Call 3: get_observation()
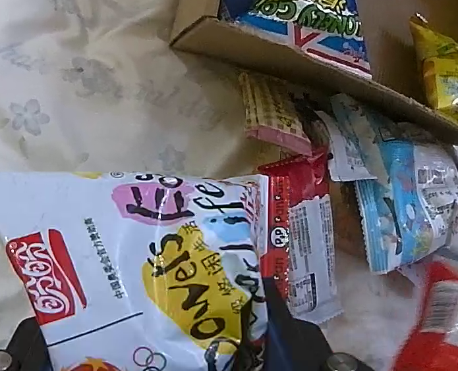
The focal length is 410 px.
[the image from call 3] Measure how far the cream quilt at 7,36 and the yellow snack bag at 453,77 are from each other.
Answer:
That's roughly 30.9 cm.
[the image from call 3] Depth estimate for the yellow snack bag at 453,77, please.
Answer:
I'd estimate 26.8 cm.
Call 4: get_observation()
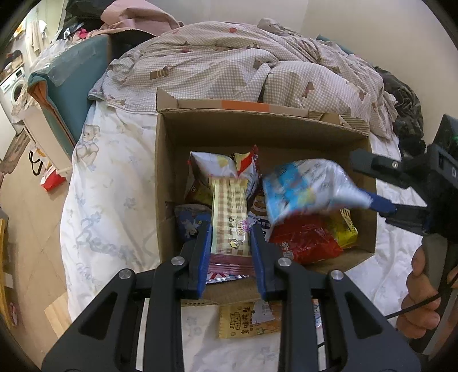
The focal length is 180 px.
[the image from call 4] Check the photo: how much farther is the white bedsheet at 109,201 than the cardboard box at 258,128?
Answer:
That's about 5.5 cm.
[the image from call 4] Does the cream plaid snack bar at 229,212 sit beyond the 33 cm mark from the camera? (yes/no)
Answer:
No
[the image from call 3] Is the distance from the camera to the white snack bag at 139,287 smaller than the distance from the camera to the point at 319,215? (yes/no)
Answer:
Yes
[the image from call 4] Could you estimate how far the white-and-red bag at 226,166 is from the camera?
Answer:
About 17.3 cm.
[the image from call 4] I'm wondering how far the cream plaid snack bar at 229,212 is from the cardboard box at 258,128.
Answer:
It's about 11.0 cm.
